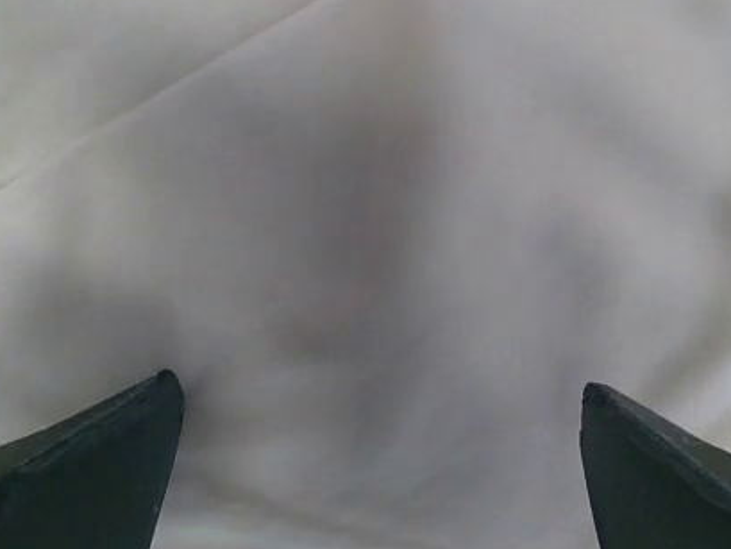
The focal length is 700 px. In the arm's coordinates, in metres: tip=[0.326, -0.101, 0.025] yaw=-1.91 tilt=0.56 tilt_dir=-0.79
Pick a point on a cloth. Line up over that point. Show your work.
Cloth: at (397, 160)
Going straight down, the gripper lands at: (362, 362)
Error right in the picture ≈ 0.008 m
Error up in the picture ≈ 0.046 m
Picture right, in the arm's axes = (cos(yaw), sin(yaw)) = (cos(-1.91), sin(-1.91)) = (-0.333, -0.943)
Picture up, in the arm's axes = (-sin(yaw), cos(yaw)) = (0.943, -0.333)
Move = error right × picture right + error up × picture up = 0.008 × (-0.333, -0.943) + 0.046 × (0.943, -0.333) = (0.041, -0.023) m
Goal = tip + move = (0.326, -0.101) + (0.041, -0.023) = (0.367, -0.124) m
Length of the move = √(0.041² + (-0.023)²) = 0.047 m
Lined up before the move (within 0.02 m)? 0.047 ≥ 0.02, so no
